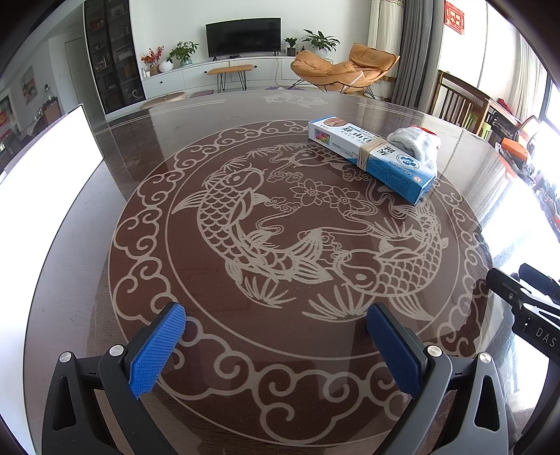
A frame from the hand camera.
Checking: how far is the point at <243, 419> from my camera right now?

8.1 cm

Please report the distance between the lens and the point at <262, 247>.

14.2 cm

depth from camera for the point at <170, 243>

14.4 cm

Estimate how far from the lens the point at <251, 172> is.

19.1 cm

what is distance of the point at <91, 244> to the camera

14.4 cm

